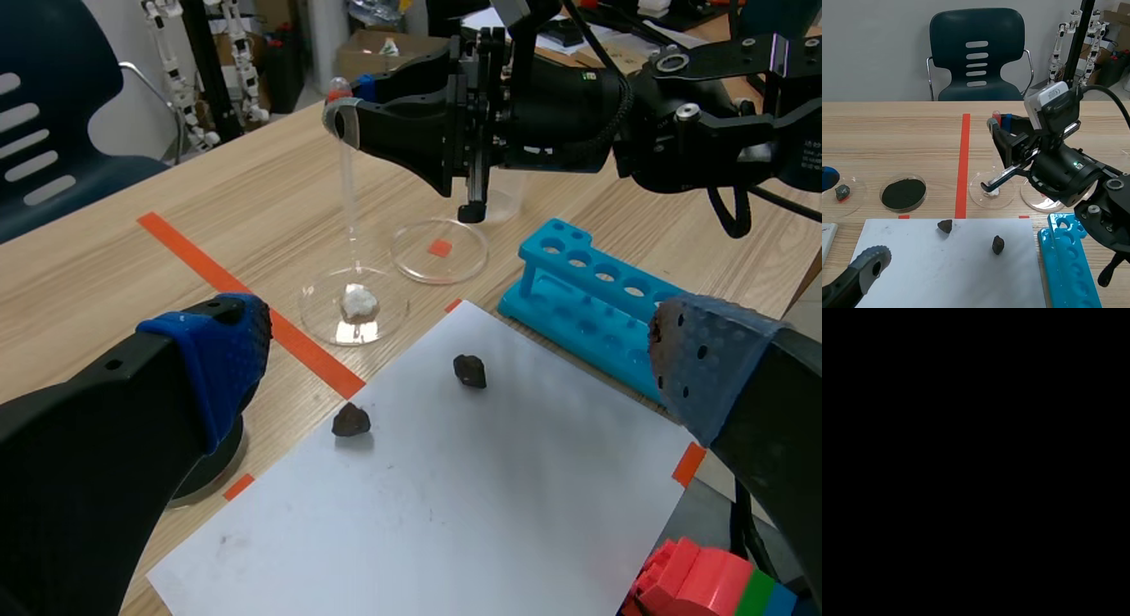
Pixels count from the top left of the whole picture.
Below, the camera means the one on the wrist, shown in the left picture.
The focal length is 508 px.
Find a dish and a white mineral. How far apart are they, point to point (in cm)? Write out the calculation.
Dish: pixel (387, 315), depth ≈ 42.5 cm
White mineral: pixel (361, 302), depth ≈ 42.2 cm
Offset across the image ≈ 2.4 cm
Depth offset = 42.5 - 42.2 = 0.3 cm
Total distance = √(offset across the image² + depth offset²) = √(2.4² + 0.3²) = 2.4 cm
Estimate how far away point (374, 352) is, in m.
0.400
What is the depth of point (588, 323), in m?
0.399
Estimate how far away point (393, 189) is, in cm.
55.2
